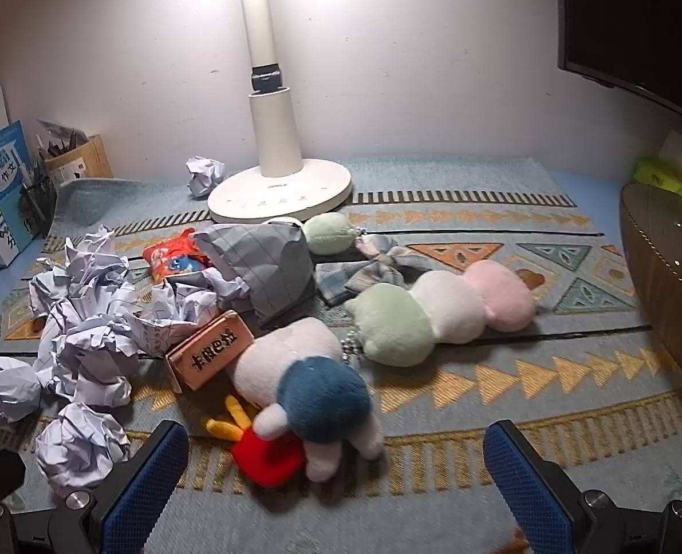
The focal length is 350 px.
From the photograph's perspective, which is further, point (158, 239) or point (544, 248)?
point (158, 239)

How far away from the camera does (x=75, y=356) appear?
5.69 inches

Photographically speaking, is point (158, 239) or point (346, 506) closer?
point (346, 506)

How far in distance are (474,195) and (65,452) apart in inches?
15.45

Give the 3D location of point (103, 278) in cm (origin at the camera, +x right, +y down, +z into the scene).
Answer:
(-17.6, -0.4, 22.1)

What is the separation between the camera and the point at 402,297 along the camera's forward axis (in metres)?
0.186

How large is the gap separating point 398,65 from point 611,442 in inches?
16.29

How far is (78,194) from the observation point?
0.368 metres

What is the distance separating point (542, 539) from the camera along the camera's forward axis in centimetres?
5.6

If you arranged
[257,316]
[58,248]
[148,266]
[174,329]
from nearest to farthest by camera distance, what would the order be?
1. [174,329]
2. [257,316]
3. [148,266]
4. [58,248]

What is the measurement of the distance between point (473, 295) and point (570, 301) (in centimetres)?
9.6

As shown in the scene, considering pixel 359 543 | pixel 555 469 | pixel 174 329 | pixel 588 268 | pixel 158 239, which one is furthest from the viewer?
pixel 158 239

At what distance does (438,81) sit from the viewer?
1.214 ft

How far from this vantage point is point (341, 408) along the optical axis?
0.126 m

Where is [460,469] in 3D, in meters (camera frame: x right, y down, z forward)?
(0.055, 0.084, 0.135)

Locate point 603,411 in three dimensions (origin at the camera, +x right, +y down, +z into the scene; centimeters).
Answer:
(14.6, 6.8, 14.4)

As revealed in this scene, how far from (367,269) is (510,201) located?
0.206 m

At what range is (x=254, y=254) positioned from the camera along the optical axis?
18.9 cm

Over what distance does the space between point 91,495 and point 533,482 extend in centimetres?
11.0

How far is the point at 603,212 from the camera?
0.324 metres

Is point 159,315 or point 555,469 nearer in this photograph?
point 555,469

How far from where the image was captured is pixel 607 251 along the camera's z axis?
0.862ft

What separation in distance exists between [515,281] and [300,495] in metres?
0.165
